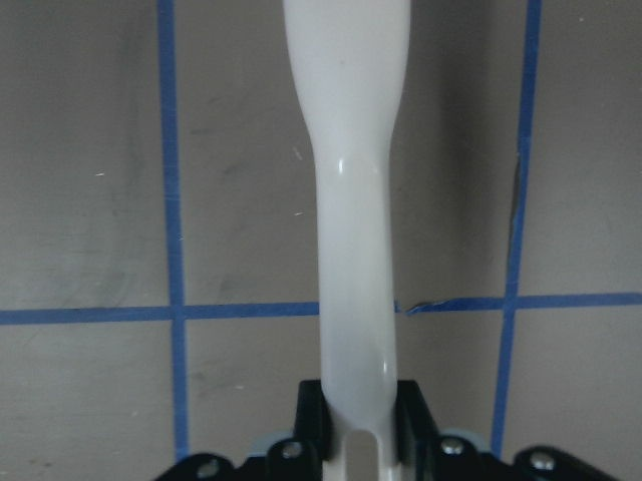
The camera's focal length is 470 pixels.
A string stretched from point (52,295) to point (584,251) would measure 37 cm.
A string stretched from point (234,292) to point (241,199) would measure 6 cm.
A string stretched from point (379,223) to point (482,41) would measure 22 cm.
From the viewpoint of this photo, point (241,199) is 31 cm away.
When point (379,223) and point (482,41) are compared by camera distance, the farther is point (482,41).
